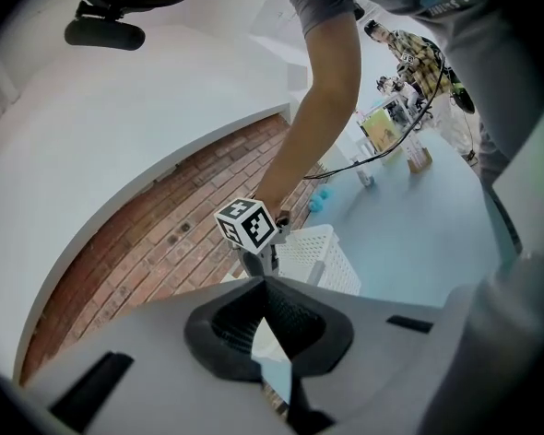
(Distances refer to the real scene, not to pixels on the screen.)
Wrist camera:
[INFO] point-to-point distance pixel (377, 135)–pixel (214, 183): 81.8 cm
[INFO] pixel (165, 174) range from camera: 47.2 cm
[INFO] pixel (377, 135) range from camera: 52.4 cm
